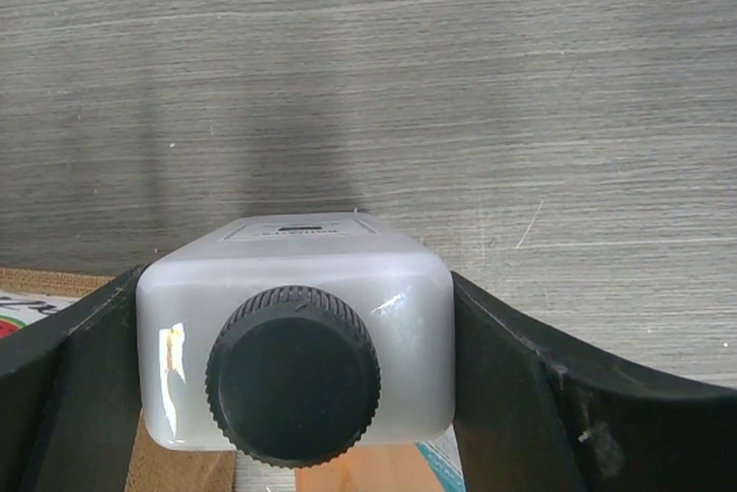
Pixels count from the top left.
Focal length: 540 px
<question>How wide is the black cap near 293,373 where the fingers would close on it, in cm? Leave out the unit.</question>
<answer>3.3</answer>
